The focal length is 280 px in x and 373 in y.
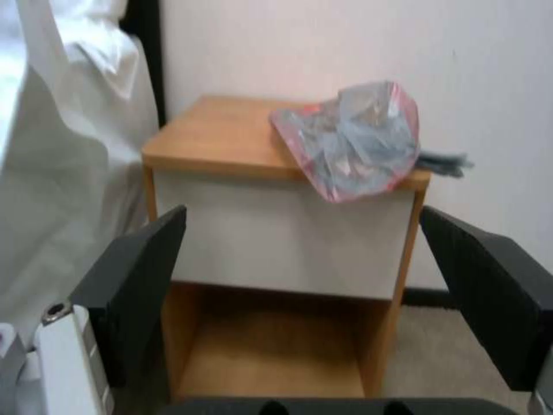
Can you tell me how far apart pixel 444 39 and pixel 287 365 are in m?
0.622

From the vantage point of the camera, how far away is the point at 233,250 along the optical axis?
1.371 ft

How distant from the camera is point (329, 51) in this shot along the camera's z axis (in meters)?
0.627

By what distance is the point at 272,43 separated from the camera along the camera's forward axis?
62.9 cm

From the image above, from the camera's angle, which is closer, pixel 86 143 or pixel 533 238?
pixel 86 143

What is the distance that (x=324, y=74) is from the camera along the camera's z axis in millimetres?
644

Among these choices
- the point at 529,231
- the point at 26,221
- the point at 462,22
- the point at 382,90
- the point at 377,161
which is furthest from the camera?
the point at 529,231

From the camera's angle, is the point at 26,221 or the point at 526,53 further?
the point at 526,53

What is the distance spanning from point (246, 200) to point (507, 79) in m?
0.629

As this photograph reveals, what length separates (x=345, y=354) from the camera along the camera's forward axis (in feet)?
2.076

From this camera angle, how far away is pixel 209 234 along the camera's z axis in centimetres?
41.2

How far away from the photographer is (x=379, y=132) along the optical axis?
0.382 metres

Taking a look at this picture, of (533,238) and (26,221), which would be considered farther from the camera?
(533,238)

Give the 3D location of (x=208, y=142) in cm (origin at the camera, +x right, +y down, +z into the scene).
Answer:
(-9.8, -7.1, 41.2)

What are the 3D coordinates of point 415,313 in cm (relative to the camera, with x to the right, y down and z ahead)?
(40.2, 23.2, 81.7)

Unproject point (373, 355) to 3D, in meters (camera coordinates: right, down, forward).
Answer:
(0.179, 0.206, 0.522)

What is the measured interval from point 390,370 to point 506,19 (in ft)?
2.081

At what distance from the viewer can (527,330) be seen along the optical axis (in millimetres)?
75

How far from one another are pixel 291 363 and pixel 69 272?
45.5 centimetres

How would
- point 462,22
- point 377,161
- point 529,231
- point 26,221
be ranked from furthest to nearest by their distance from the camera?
point 529,231, point 462,22, point 377,161, point 26,221

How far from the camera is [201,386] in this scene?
56.6 centimetres

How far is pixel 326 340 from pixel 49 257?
55.1 centimetres

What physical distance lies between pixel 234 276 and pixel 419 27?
54.5 centimetres
